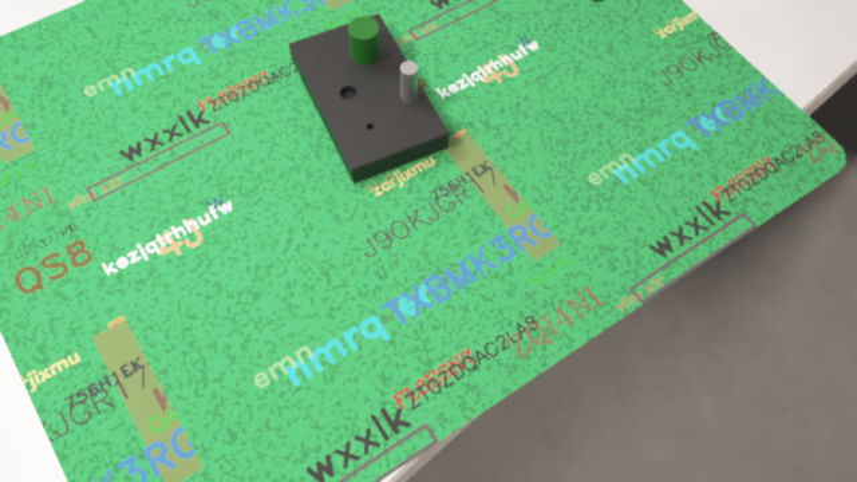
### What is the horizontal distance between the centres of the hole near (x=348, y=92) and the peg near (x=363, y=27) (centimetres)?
3.0

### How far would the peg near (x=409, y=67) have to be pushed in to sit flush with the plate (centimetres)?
2.5

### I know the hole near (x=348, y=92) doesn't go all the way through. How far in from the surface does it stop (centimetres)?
0.6

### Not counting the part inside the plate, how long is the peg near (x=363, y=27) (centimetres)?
2.3

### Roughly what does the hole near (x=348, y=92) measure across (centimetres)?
1.0

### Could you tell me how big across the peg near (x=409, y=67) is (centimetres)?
1.0

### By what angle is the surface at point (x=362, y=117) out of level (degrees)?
1

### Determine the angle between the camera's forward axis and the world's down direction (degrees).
28

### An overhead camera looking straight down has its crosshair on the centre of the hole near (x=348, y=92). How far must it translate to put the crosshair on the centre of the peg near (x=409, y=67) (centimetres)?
3.6

